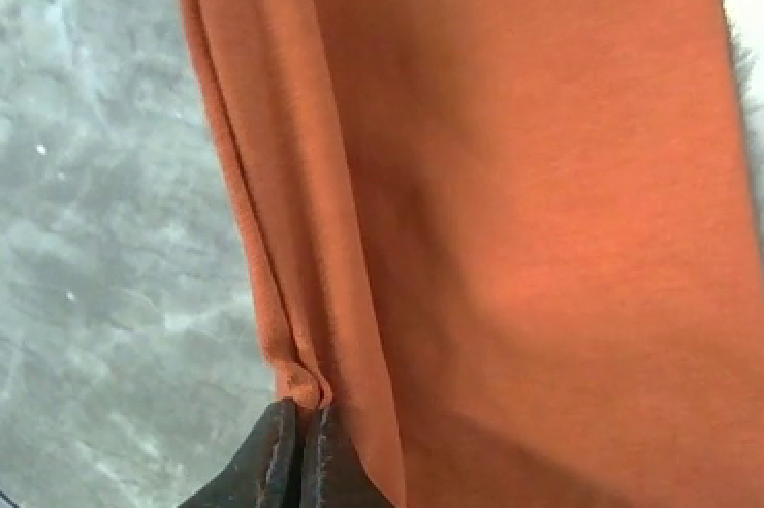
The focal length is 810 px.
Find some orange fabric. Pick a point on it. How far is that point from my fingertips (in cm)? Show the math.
Where the fingertips would meet: at (304, 427), depth ~ 14.9 cm
Orange fabric: at (467, 67), depth ~ 17.1 cm
Ahead = object depth - fingertip depth = 17.1 - 14.9 = 2.2 cm
Right of the fingertips ~ 3.3 cm
Down from the fingertips ~ -7.3 cm
Total distance = sqrt(ahead**2 + right**2 + down**2) = sqrt(2.2**2 + 3.3**2 + (-7.3)**2) = 8.3 cm
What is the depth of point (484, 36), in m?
0.168
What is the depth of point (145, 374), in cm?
23.4
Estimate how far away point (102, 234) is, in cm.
23.4
